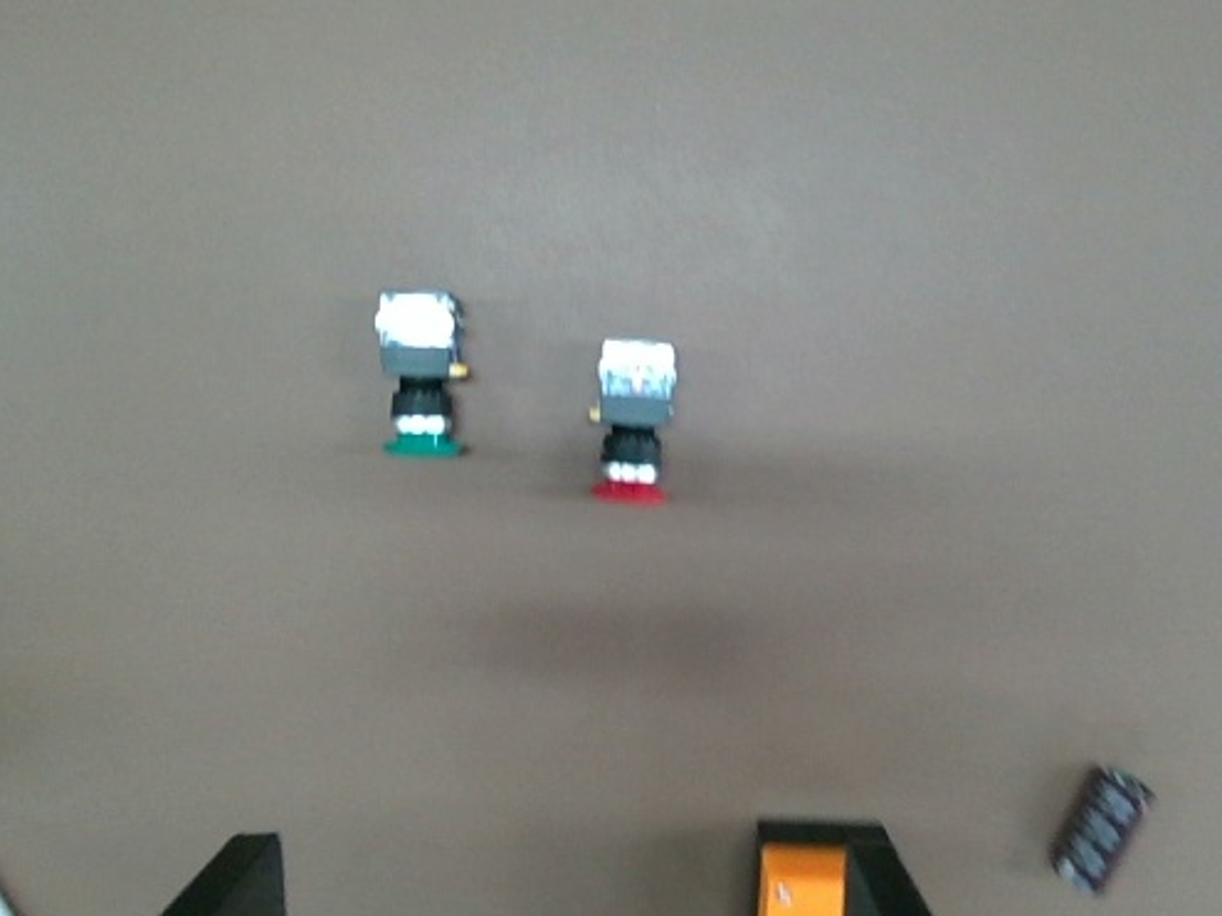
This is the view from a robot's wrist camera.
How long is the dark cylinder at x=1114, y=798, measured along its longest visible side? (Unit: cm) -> 6.6
